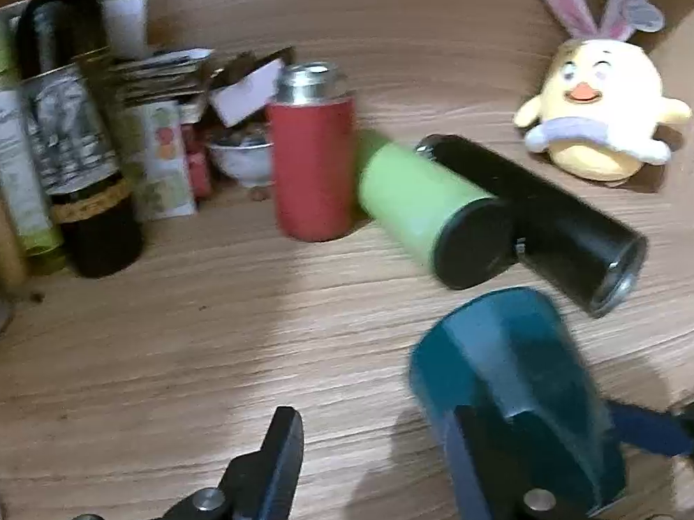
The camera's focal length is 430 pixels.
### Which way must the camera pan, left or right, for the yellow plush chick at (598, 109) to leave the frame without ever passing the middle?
left

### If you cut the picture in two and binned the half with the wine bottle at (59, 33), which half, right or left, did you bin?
left

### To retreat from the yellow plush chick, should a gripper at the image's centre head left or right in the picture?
left

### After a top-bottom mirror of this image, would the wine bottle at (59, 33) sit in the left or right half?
left

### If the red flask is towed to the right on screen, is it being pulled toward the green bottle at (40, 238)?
no

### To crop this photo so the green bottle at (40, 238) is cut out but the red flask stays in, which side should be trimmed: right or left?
left

